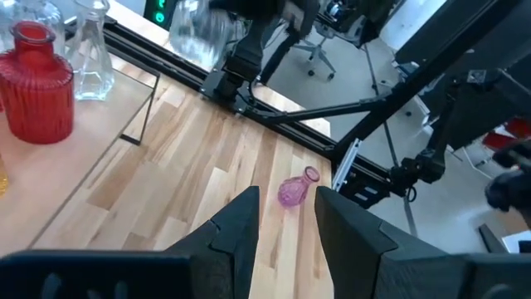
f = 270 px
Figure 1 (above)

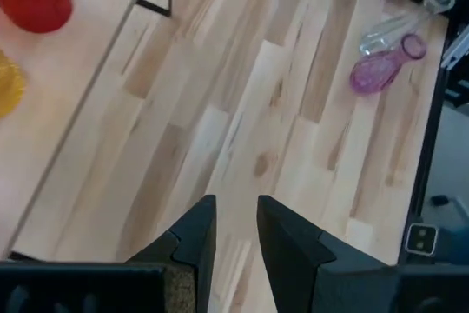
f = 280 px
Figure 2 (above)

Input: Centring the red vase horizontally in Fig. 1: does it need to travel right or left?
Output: right
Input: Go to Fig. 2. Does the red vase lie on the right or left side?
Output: left
